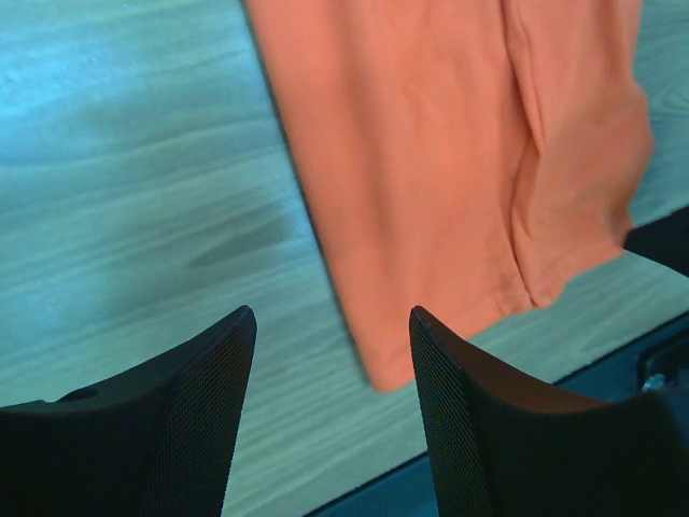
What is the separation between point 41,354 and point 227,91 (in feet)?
0.453

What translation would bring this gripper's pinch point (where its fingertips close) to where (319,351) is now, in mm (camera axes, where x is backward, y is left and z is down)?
(-83, 9, 30)

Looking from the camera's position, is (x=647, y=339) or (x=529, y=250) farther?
(x=647, y=339)

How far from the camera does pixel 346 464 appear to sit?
26.5 centimetres

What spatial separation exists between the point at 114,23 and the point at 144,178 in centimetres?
5.8

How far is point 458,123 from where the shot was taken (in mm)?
224

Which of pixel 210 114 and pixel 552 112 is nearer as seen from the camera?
pixel 210 114

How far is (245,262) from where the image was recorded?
0.661ft

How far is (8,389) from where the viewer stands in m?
0.177

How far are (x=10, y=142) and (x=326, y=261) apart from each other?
0.451 feet

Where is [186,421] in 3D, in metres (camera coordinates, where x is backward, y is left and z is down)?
(-0.088, 0.034, 0.033)

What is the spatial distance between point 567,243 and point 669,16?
15.3 cm

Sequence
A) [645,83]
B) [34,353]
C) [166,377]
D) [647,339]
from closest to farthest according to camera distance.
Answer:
1. [166,377]
2. [34,353]
3. [645,83]
4. [647,339]

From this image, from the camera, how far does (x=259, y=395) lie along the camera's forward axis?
22.6 cm

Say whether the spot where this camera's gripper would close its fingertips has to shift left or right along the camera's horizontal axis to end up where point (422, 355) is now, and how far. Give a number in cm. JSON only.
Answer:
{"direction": "right", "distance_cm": 2.8}

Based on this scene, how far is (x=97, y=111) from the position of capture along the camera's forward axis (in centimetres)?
16.2

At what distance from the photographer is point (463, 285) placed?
250 millimetres

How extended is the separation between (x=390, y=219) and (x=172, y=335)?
0.123 meters

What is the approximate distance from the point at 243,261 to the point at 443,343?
122 millimetres

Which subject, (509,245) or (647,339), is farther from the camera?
(647,339)

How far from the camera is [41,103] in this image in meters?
0.154

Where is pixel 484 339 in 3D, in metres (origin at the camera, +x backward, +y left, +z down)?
(-0.280, -0.092, 0.051)

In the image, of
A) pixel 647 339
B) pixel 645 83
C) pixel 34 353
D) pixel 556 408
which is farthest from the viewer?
pixel 647 339

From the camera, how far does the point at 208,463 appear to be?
101mm

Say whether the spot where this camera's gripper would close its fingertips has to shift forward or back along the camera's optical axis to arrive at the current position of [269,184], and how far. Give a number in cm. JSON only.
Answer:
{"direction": "forward", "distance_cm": 4.7}

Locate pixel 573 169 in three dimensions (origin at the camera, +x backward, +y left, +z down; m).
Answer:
(-0.264, -0.143, -0.059)

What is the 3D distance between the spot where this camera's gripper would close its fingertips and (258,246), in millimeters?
69
